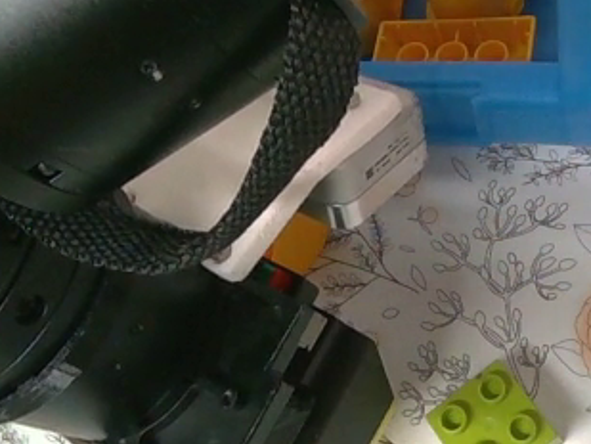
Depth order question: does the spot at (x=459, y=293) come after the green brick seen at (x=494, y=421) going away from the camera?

Yes

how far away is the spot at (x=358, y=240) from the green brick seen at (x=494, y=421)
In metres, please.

Roughly 0.10 m in a straight line.

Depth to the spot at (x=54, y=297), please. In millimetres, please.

That's 152 mm.

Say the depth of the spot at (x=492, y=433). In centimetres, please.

The spot at (x=492, y=433) sits about 23 cm away.

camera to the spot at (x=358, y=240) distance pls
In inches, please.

Close to 12 in.

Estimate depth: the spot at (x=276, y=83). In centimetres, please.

Roughly 12 cm.

